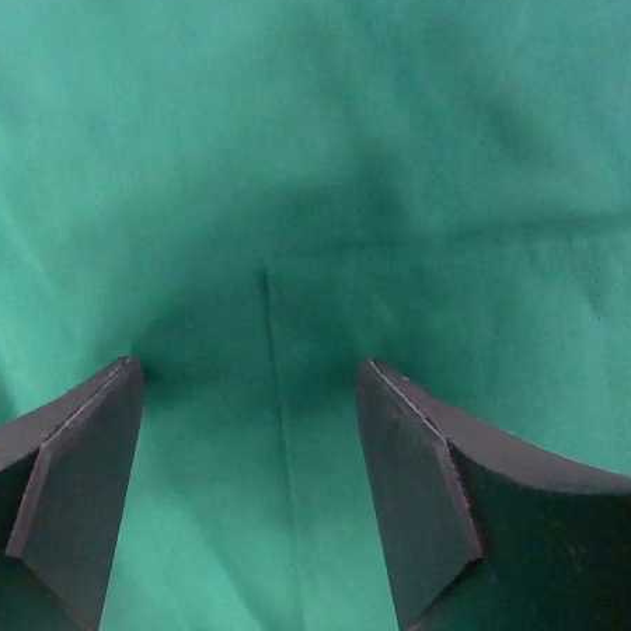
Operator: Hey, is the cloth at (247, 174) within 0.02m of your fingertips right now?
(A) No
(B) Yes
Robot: A
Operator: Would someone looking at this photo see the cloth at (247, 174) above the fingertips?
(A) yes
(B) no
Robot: A
